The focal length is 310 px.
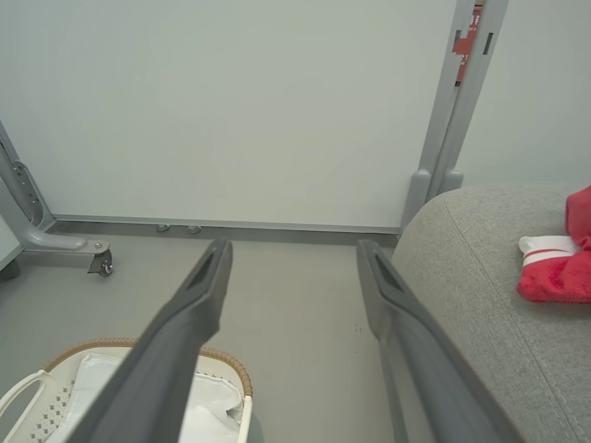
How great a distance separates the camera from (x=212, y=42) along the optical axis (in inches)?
22.33

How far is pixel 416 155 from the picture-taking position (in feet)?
2.215

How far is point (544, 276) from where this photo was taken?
246 millimetres

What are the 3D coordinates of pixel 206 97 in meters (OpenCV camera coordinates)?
(-0.180, -0.250, 0.624)

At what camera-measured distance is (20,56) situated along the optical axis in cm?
58.7

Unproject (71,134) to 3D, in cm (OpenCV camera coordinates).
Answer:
(-51.2, -19.9, 68.3)

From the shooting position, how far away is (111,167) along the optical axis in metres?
0.727

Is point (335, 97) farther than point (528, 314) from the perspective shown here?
Yes

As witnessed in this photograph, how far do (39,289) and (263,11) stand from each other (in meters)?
0.784

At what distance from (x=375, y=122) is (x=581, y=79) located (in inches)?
14.66

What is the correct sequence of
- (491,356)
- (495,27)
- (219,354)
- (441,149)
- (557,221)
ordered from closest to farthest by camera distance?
(491,356) < (557,221) < (219,354) < (495,27) < (441,149)

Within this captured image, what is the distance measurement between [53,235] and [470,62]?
3.182 ft

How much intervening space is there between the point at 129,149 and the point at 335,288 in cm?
56.8

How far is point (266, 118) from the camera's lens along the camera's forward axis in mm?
643

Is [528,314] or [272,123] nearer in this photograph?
[528,314]

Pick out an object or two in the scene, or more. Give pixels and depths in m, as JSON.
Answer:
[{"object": "seat", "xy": [479, 280], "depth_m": 0.310}]

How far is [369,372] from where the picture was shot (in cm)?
56.2

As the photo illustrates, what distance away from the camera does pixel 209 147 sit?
27.00 inches
